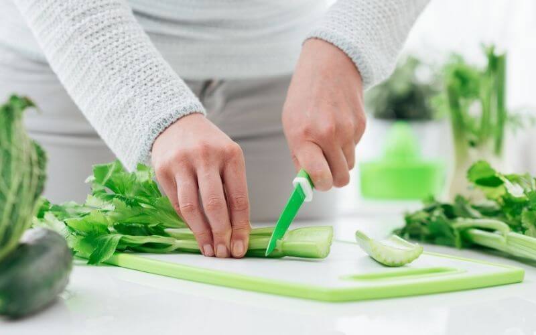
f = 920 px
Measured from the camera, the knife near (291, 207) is 96.0 cm away.
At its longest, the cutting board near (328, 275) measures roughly 39.3 cm.
